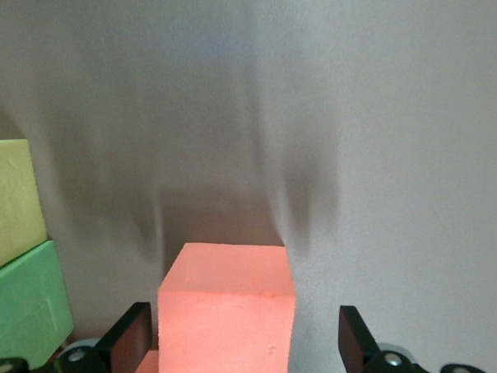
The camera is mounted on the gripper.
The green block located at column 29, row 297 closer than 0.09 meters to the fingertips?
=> no
